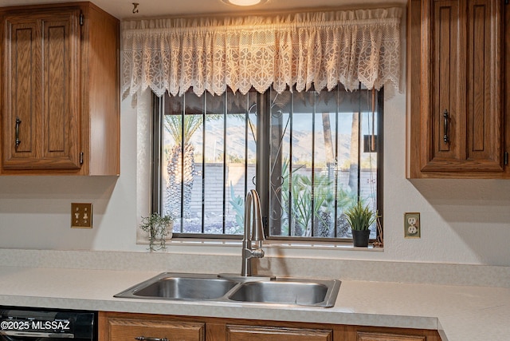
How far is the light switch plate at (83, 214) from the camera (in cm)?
291.4
